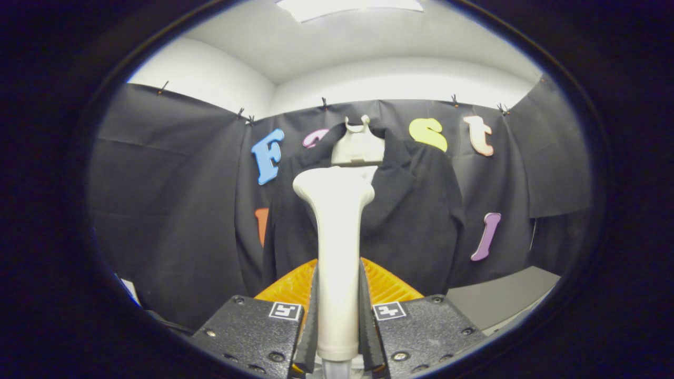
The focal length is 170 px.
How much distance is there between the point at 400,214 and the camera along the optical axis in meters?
0.290

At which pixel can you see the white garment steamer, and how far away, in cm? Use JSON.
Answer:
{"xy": [337, 247], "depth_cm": 11.9}

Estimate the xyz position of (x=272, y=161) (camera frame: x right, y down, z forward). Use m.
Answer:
(-0.407, -0.204, 0.926)

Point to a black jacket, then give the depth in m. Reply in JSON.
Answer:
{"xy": [416, 221], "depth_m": 0.282}

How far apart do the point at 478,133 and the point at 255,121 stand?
57.03 inches

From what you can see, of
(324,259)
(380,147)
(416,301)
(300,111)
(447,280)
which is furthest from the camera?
(300,111)

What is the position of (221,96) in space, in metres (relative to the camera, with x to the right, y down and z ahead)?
(-1.166, -1.056, 1.044)

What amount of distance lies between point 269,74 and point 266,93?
32.8 centimetres

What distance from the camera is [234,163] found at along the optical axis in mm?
892

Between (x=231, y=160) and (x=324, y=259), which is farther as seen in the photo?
(x=231, y=160)

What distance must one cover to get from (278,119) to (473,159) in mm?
1216

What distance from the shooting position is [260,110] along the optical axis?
1560 millimetres

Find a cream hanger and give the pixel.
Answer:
(358, 145)

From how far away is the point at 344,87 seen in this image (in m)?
1.242

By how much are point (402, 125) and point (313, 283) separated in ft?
3.111

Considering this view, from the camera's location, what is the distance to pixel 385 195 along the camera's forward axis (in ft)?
0.974

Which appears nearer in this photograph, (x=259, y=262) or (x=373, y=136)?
(x=373, y=136)

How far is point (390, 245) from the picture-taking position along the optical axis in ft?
0.914

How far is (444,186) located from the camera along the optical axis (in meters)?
0.295

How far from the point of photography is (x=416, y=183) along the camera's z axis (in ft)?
0.980
